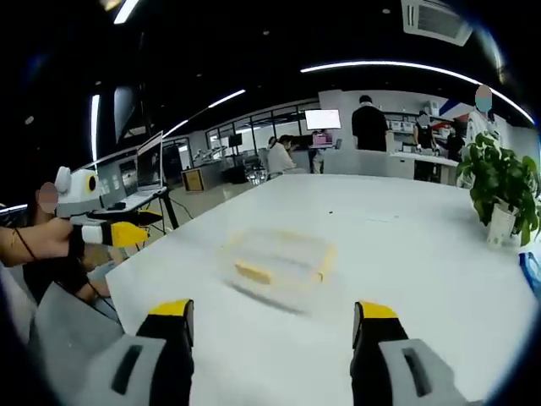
| pixel column 199, row 203 range from camera | 11 ft |
| front-most of pixel column 198, row 202, pixel column 297, row 282 | Pixel column 297, row 282 |
| pixel column 274, row 149 distance from lens | 8 ft |
| camera depth of pixel column 349, row 126 | 11 ft |
| pixel column 297, row 282 to pixel column 349, row 126 straight line | 14 ft |
